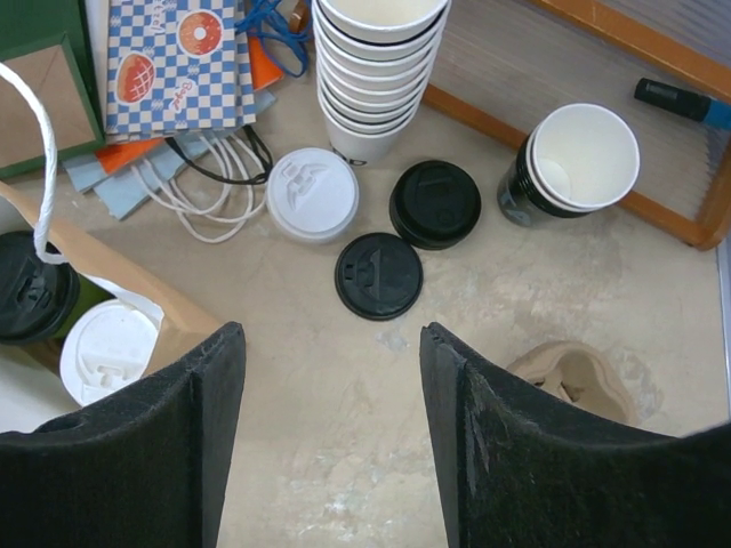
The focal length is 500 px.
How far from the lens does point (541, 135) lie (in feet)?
1.36

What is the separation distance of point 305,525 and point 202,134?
1.322ft

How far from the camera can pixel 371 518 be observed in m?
0.48

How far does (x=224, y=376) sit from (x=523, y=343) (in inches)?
17.61

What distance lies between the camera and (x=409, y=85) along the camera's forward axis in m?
0.35

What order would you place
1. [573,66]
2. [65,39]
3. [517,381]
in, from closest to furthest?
1. [517,381]
2. [65,39]
3. [573,66]

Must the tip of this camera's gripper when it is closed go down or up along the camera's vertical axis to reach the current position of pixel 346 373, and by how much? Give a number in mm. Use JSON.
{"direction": "down", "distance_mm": 82}

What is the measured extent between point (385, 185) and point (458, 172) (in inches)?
3.01

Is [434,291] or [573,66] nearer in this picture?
[434,291]

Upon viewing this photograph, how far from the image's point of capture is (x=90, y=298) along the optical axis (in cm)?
39.4

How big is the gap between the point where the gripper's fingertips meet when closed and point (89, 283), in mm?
323

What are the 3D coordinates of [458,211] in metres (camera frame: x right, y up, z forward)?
(0.090, 0.060, 0.490)

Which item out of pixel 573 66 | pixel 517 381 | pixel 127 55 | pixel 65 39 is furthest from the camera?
pixel 573 66

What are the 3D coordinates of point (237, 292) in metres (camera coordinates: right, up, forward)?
(-0.131, -0.019, 0.497)

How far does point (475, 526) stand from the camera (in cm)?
9.2

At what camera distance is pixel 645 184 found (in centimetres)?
54.9

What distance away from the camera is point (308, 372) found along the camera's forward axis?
0.49 metres

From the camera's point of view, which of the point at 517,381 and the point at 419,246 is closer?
the point at 517,381

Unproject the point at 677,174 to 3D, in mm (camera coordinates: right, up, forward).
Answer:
(338, 108, 554)

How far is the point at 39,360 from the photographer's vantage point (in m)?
0.41

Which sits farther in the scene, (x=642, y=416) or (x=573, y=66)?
(x=573, y=66)

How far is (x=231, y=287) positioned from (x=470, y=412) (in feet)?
1.42

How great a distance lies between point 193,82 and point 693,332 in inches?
22.62

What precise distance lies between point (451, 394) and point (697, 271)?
1.805 feet

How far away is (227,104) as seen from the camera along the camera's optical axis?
18.80 inches

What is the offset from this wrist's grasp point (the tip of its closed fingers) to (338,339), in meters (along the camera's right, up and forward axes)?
(-0.018, -0.049, 0.351)

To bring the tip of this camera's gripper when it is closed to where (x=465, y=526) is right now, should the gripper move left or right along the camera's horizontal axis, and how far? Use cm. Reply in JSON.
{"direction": "right", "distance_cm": 3.0}
